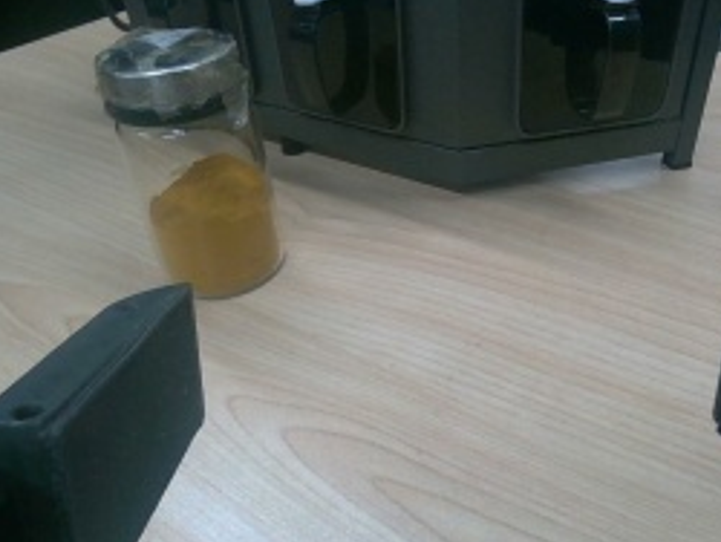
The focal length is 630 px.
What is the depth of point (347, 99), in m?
0.340
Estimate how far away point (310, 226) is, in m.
0.336
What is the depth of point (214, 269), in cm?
28.1
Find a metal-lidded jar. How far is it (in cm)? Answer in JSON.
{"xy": [171, 73], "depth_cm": 22.9}
